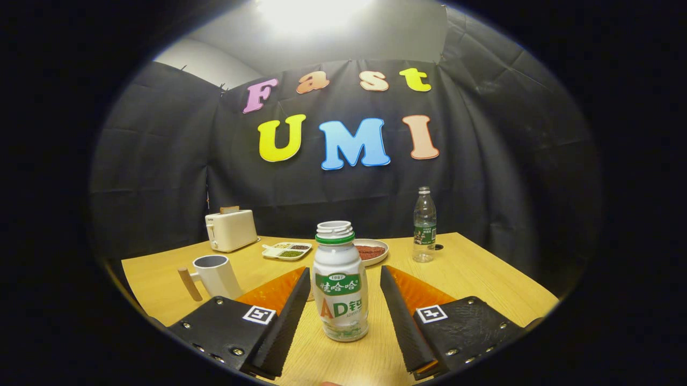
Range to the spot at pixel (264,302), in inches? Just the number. 3.3
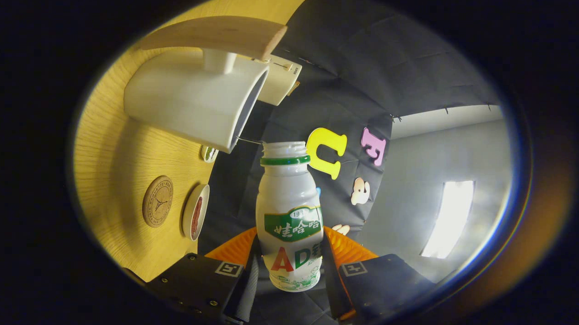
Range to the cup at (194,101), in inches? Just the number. 3.3
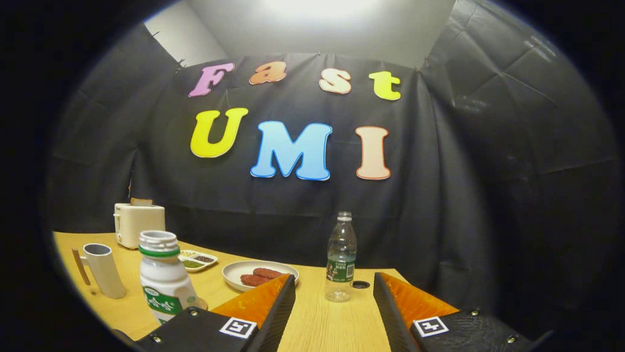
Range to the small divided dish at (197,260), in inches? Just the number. 19.8
